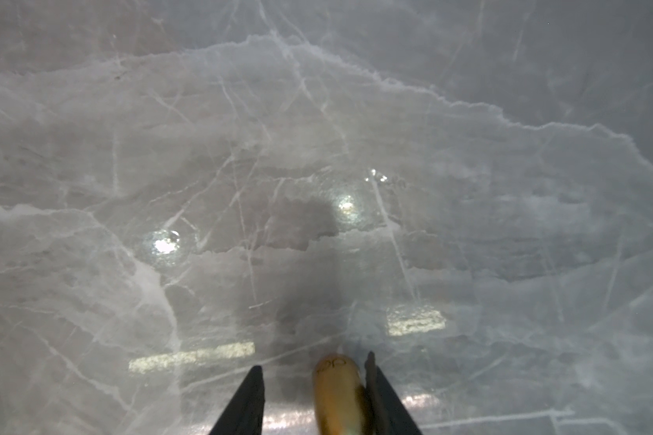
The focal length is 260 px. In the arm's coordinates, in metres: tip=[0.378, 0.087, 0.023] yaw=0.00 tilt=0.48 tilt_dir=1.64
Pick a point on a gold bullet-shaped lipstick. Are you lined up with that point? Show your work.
Gold bullet-shaped lipstick: at (342, 408)
Going straight down, the gripper lands at: (317, 380)
Offset right in the image ~ 0.008 m
Offset up in the image ~ -0.002 m
Image right, in the arm's axes = (cos(yaw), sin(yaw)) = (cos(0.00), sin(0.00)) = (1.000, 0.000)
Image up, in the arm's axes = (-sin(yaw), cos(yaw)) = (0.000, 1.000)
Move = offset right * image right + offset up * image up = 0.008 * (1.000, 0.000) + (-0.002) * (0.000, 1.000) = (0.008, -0.002) m
Goal = tip + move = (0.378, 0.087) + (0.008, -0.002) = (0.386, 0.085) m
Length of the move = sqrt(0.008**2 + (-0.002)**2) = 0.008 m
Lined up (within 0.02 m)? 0.008 < 0.02, so yes
